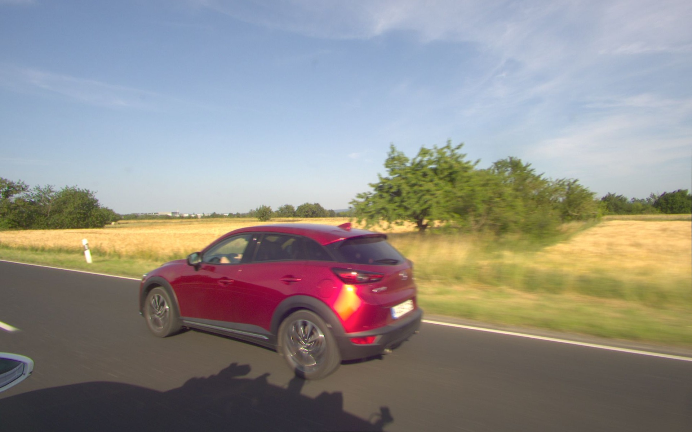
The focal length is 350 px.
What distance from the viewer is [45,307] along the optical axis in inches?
258

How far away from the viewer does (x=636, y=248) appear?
14.1 m

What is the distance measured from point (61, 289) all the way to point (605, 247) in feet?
60.0

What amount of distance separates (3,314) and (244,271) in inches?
203

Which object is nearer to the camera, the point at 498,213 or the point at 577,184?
the point at 498,213

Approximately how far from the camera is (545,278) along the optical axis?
8.47 meters

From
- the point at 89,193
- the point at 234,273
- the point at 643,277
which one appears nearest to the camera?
the point at 234,273

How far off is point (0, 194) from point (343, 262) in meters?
73.4

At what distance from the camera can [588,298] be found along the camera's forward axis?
7408 millimetres

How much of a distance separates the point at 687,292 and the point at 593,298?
1.56 meters

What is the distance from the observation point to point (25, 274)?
10.6 metres

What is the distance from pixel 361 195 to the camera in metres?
20.8

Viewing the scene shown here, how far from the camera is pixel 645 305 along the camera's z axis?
7037 millimetres

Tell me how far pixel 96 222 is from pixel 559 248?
7318 cm

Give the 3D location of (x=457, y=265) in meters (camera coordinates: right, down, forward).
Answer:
(2.99, 1.12, 9.50)

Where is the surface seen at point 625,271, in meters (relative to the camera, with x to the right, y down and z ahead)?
(6.95, 1.18, 8.80)

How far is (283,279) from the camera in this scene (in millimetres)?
3660

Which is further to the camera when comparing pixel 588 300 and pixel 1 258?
pixel 1 258

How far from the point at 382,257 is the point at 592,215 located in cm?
5057

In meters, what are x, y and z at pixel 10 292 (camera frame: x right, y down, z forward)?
(-7.63, 1.52, 8.03)

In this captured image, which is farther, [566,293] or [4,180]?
[4,180]

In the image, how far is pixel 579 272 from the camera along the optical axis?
9.15 m

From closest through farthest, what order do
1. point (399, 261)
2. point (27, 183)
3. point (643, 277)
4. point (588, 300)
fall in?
point (399, 261)
point (588, 300)
point (643, 277)
point (27, 183)
